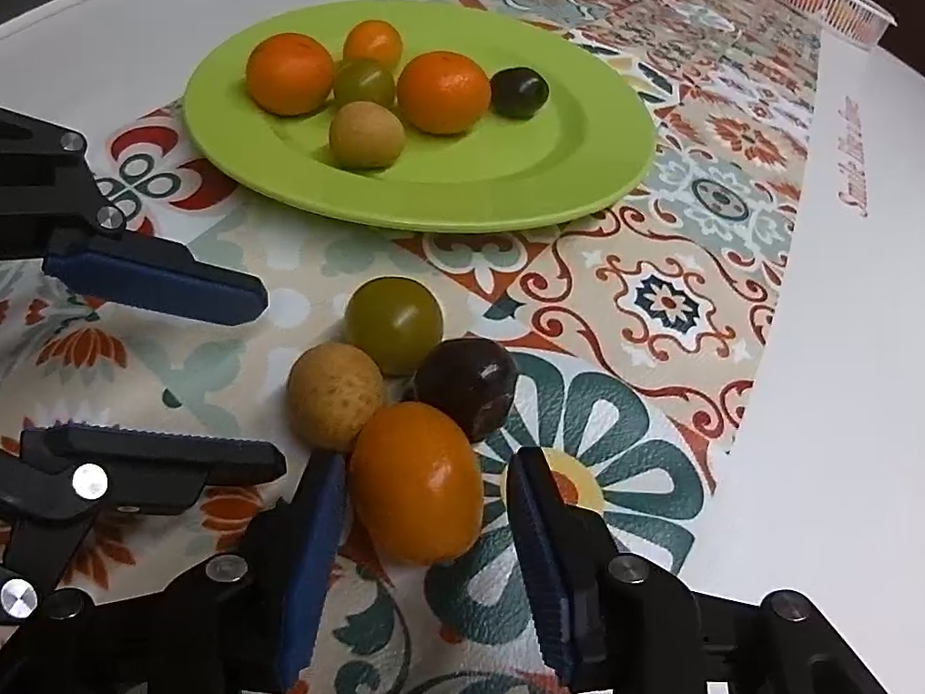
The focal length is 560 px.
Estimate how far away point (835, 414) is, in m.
0.17
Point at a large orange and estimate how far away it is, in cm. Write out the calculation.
Location: (441, 88)
Edges: (396, 92), (490, 92)
Apparent size = 490 - 396 = 94 px
Real size: about 3.9 cm
Distance = focal length * real size / apparent size = 560 * 3.9 / 94 = 23.2 cm
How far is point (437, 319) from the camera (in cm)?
15.2
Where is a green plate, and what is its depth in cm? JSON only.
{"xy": [582, 154], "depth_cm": 22.6}
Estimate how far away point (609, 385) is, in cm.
16.6
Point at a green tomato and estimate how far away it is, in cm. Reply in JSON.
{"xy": [395, 319], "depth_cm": 14.6}
